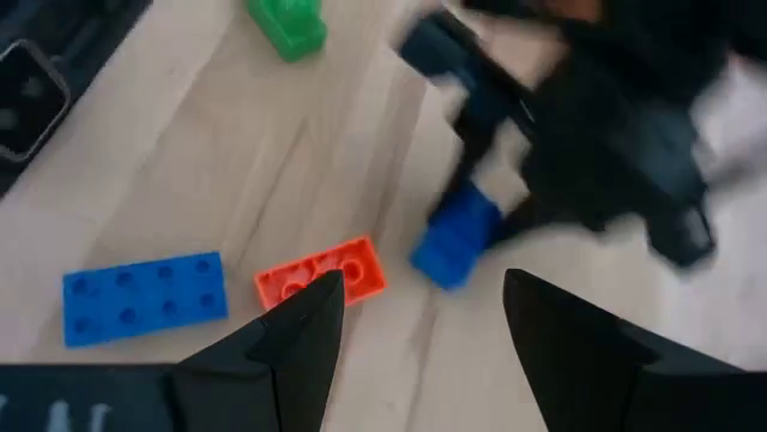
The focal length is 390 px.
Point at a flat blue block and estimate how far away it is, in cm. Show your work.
Position in the image: (143, 295)
Edge pixels: (136, 263), (147, 333)
Apparent span = √((147 - 136)² + (333 - 263)²) = 71 px
Actual span ≈ 3.1 cm
Depth = focal length · actual span / apparent span = 390 · 3.1 / 71 = 17.0 cm
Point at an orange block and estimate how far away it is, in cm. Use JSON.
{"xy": [366, 275], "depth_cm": 21.1}
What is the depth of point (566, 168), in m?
0.151
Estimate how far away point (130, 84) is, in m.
0.219
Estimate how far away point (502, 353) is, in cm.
24.7
